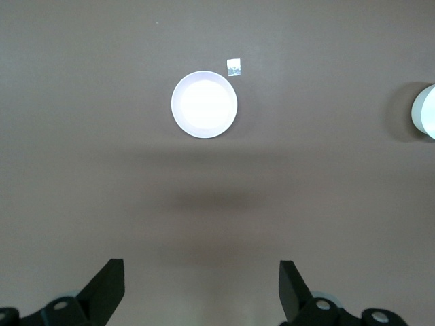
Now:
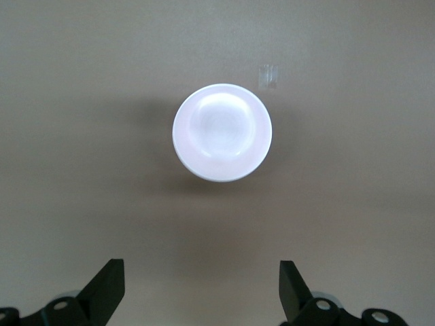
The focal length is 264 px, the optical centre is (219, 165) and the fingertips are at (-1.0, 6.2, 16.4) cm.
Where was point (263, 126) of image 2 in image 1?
[232, 98]
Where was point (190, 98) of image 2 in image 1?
[181, 82]
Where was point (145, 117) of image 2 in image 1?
[151, 98]
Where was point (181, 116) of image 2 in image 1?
[175, 95]
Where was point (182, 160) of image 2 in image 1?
[179, 124]
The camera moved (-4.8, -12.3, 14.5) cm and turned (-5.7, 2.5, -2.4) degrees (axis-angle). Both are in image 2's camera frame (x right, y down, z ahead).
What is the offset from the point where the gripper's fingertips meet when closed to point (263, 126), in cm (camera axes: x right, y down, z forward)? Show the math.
In image 1: (232, 98)
Lens distortion: small
Without the rotation = (232, 98) rotated by (5.7, -2.5, 2.4) degrees = (224, 70)
Shift in y = 70 − 126 = -56 px
Pixels from centre = 70 − 165 = -95 px
Depth = (focal length × move down − pixels from centre × move ahead) ÷ shift = (264 × (-12.3) − (-95) × 14.5) ÷ (-56) = (-3247.2 − (-1377.5)) ÷ (-56) = -1869.7 ÷ (-56) = 33.4 cm
Right of the camera = (x − centre x) × depth ÷ focal length = (263 − 219) × 33.4 ÷ 264 = 5.6 cm
Down from the camera = (y − centre y) × depth ÷ focal length = (126 − 165) × 33.4 ÷ 264 = -4.9 cm
Offset = (right, down, depth) − fingertips = (5.6, -4.9, 33.4) − (-1.0, 6.2, 16.4) = (6.6, -11.1, 17.0) cm
Would the fingertips close on that exact spot? no
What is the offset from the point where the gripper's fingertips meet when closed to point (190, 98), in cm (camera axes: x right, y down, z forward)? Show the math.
In image 1: (181, 82)
Lens distortion: small
Without the rotation = (181, 82) rotated by (5.7, -2.5, 2.4) degrees = (172, 50)
Shift in y = 50 − 98 = -48 px
Pixels from centre = 50 − 165 = -115 px
Depth = (focal length × move down − pixels from centre × move ahead) ÷ shift = (264 × (-12.3) − (-115) × 14.5) ÷ (-48) = (-3247.2 − (-1667.5)) ÷ (-48) = -1579.7 ÷ (-48) = 32.9 cm
Right of the camera ≈ -3.6 cm
Down from the camera ≈ -8.5 cm
Offset = (right, down, depth) − fingertips = (-3.6, -8.5, 32.9) − (-1.0, 6.2, 16.4) = (-2.6, -14.7, 16.5) cm
Would the fingertips close on that exact spot? no
